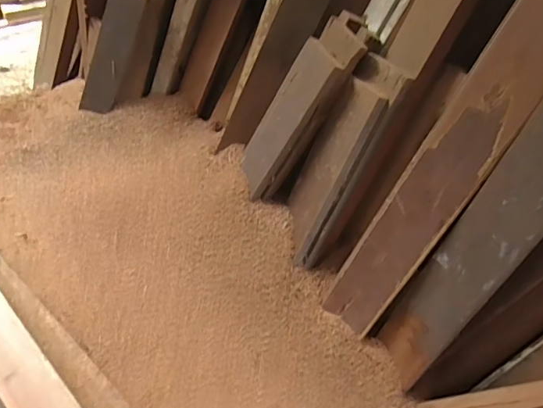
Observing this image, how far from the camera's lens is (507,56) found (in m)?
0.748

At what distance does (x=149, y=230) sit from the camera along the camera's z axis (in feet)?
3.925

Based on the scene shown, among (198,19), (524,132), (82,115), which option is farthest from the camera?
(82,115)

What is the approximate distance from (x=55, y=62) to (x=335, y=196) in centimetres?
143.2

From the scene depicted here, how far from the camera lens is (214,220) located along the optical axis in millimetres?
1168

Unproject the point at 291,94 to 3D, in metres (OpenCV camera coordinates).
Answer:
(0.047, -0.254, 1.040)

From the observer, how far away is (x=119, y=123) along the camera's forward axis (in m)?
1.451

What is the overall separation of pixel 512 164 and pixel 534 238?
13.2cm

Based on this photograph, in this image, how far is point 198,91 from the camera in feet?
4.578

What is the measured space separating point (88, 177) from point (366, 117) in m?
0.862

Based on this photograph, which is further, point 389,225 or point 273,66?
point 273,66

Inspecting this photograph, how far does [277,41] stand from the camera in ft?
3.547

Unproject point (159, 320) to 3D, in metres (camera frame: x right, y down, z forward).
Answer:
(-0.269, 0.279, 1.067)

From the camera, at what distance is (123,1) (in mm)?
1266

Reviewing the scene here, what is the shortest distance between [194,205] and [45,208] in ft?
1.454

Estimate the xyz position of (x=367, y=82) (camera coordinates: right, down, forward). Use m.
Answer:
(0.199, -0.252, 0.929)

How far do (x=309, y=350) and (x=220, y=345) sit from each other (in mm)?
217

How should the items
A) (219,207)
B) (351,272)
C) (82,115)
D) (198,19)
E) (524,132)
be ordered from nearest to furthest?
(524,132) → (351,272) → (219,207) → (198,19) → (82,115)

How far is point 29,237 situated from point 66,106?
588 mm

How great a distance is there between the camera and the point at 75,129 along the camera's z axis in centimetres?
147.4

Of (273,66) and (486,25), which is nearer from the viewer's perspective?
(486,25)

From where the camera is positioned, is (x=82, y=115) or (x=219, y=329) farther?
(x=82, y=115)

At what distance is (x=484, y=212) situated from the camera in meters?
0.834
